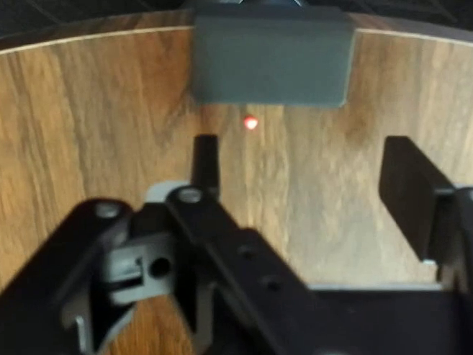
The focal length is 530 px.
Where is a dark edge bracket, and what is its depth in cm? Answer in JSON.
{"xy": [272, 49], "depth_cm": 16.5}
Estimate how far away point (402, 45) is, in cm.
16.9
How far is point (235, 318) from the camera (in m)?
0.084
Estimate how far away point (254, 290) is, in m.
0.085
